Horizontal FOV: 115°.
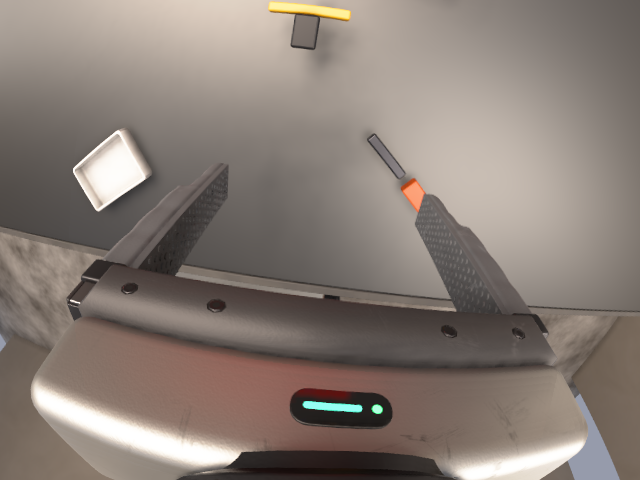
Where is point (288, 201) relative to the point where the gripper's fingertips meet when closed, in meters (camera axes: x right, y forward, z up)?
(-0.035, 0.110, 0.008)

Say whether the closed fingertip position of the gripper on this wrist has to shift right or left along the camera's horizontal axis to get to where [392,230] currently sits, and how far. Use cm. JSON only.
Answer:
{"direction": "right", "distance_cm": 7.3}

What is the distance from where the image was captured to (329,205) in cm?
31.8

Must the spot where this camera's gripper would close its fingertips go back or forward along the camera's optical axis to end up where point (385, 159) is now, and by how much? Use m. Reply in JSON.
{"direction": "forward", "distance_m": 0.076}

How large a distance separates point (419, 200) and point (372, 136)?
78 mm

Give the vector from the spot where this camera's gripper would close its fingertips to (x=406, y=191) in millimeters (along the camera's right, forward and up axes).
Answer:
(79, 89, 16)

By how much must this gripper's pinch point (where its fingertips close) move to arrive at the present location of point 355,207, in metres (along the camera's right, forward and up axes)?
(0.032, 0.112, 0.003)

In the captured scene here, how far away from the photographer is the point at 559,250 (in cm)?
33.7

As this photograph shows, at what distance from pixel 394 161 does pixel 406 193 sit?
3.4 cm

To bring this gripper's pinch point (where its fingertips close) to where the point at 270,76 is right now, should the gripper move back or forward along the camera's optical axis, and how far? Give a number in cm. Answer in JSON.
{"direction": "forward", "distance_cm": 4.9}

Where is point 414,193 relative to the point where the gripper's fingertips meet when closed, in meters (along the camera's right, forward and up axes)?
(0.087, 0.089, 0.015)

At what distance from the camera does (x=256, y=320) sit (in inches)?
2.76

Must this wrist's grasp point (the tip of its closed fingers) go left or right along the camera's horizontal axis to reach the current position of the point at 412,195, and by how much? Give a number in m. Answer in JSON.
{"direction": "right", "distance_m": 0.086}

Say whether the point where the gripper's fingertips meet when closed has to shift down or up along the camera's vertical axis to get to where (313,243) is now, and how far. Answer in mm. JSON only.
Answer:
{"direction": "down", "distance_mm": 34}

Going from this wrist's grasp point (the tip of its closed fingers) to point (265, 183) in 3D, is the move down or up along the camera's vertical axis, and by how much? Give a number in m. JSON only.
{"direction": "up", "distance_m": 0.026}

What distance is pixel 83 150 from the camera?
286 mm

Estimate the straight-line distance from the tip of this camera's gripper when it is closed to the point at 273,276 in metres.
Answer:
0.18

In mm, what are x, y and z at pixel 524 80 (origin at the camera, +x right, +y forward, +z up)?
(201, 242, 157)

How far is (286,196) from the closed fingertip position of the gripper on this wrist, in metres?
0.11
